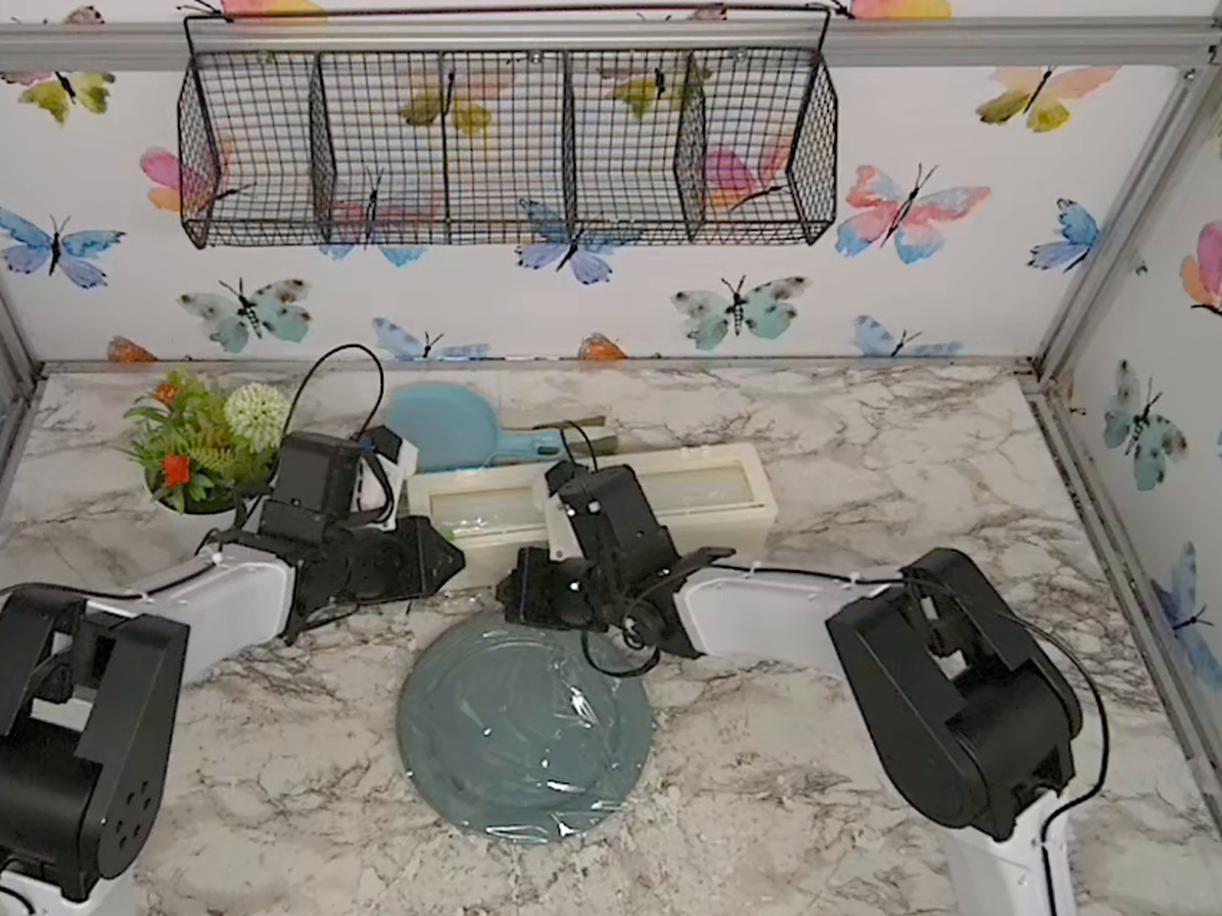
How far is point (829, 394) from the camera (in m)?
1.22
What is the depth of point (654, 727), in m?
0.95
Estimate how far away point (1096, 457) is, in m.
1.21
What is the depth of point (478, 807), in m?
0.89
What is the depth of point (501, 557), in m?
0.98
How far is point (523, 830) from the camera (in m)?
0.87
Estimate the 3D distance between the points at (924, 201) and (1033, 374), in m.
0.28
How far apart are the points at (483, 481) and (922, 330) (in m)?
0.57
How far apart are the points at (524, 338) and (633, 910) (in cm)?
63.6
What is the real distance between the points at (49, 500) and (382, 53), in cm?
56.2
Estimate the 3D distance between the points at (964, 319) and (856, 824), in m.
0.62
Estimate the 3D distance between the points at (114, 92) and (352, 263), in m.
0.28
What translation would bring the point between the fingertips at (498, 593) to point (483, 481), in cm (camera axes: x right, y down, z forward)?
-1.5, -10.5, 1.0
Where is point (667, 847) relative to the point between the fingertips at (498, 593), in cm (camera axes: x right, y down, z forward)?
13.6, 19.4, -13.1
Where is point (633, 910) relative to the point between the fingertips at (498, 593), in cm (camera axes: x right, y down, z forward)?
10.5, 23.3, -16.3
